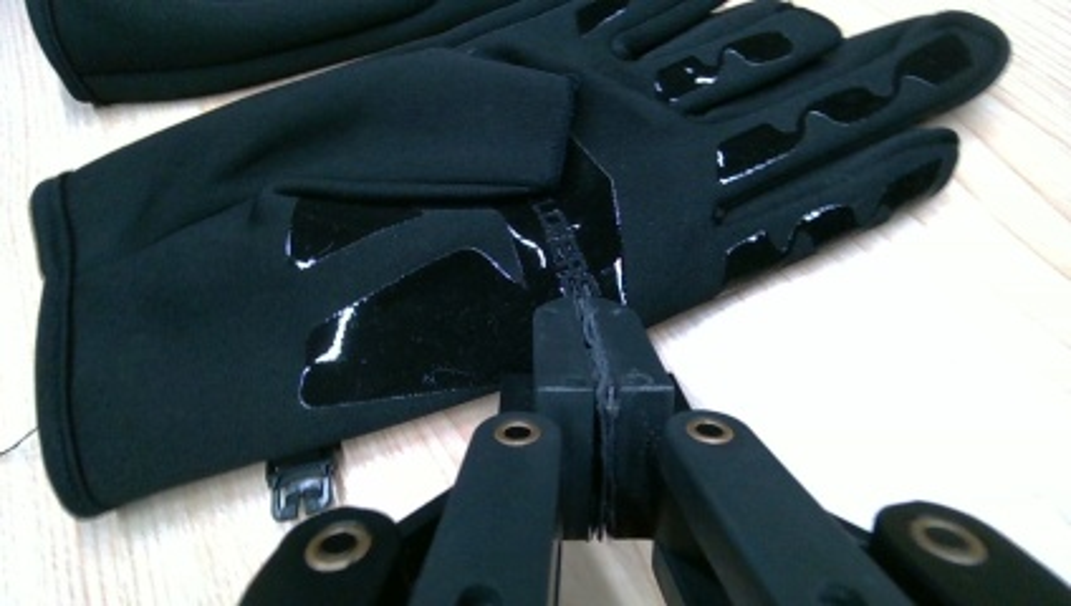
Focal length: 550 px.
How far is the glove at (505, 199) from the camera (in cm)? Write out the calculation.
Actual span ≈ 22.8 cm
Edge pixels: (38, 355), (999, 35)
Span in the image = √((999 - 38)² + (355 - 35)²) = 1013 px
Distance from the camera = focal length · actual span / span in the image = 550 · 22.8 / 1013 = 12.4 cm
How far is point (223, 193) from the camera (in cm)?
13.2
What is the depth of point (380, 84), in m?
0.134
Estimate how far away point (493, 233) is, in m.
0.118
